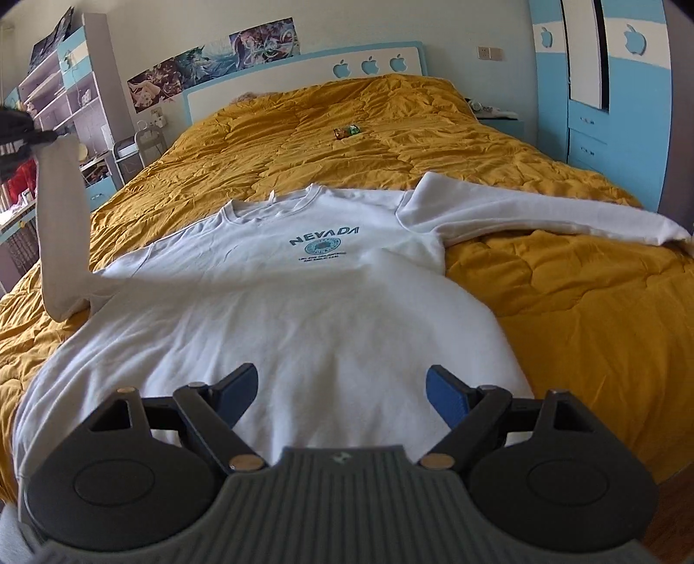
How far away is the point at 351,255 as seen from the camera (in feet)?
1.26

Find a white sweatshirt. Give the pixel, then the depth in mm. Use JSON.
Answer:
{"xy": [312, 313], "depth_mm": 262}

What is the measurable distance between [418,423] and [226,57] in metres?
2.29

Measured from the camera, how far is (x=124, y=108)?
170.2cm

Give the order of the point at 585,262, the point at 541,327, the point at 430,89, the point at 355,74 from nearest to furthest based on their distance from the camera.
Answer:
the point at 541,327 < the point at 585,262 < the point at 430,89 < the point at 355,74

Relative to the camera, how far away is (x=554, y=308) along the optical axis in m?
0.22

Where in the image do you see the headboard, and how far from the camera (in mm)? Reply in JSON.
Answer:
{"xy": [304, 74], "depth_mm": 1660}

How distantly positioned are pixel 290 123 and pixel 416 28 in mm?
1067

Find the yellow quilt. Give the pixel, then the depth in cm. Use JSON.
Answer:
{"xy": [564, 304], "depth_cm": 22.1}

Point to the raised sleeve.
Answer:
(59,243)

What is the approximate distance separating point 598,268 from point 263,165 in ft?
2.96

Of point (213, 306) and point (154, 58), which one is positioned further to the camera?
point (154, 58)

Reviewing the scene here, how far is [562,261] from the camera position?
10.54 inches

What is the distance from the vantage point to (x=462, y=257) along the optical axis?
0.31m

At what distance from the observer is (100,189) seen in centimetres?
169.4

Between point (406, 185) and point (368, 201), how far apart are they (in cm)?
8.4

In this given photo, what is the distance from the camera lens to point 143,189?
109.3cm

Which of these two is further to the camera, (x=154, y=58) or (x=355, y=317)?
(x=154, y=58)

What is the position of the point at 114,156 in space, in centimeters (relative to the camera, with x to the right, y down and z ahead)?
(-144.6, -85.8, 156.2)

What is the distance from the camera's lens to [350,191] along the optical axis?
545 mm

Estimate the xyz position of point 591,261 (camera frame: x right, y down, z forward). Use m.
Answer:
(0.253, -0.030, 0.256)

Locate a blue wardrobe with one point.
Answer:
[607, 87]
